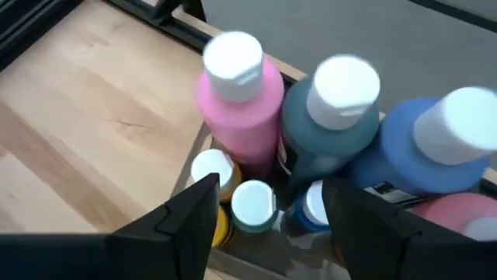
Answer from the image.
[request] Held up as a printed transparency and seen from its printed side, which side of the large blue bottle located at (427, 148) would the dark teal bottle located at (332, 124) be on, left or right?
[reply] left
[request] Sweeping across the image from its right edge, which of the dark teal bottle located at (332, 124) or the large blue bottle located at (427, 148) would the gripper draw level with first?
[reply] the large blue bottle
